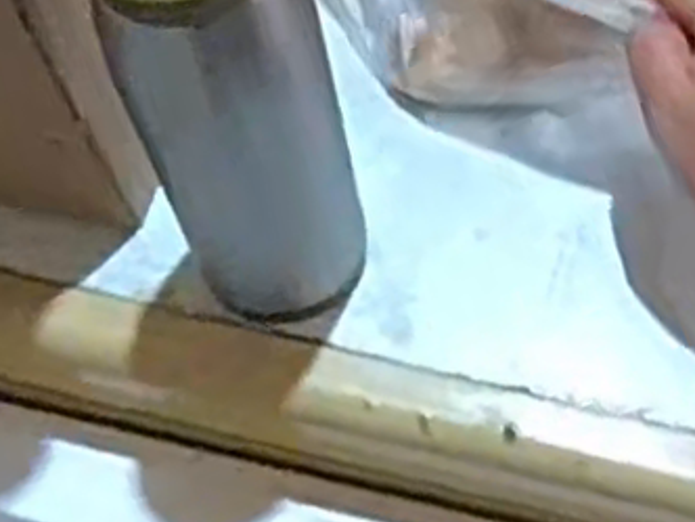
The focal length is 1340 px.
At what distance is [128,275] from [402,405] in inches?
5.33

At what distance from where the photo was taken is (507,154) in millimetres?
597

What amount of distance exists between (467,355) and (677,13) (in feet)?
0.530

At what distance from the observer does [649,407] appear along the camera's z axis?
526mm

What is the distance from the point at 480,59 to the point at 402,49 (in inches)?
1.53

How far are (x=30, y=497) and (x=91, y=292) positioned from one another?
101mm

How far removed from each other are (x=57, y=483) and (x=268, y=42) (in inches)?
10.74

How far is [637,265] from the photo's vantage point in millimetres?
577

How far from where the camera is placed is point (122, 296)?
1.900 ft

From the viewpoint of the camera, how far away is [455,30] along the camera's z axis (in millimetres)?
595

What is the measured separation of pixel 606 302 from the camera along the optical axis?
55.3 centimetres

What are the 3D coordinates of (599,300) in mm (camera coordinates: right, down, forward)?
(105, 17, 553)

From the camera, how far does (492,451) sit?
53.1cm

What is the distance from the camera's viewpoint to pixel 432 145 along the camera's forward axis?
23.67 inches

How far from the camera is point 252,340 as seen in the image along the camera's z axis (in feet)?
1.865

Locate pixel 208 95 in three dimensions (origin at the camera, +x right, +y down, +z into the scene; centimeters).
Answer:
(-4.5, -5.4, 44.0)

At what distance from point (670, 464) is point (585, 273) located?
8.8cm

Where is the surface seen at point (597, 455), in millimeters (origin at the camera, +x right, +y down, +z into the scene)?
(98, 76, 521)
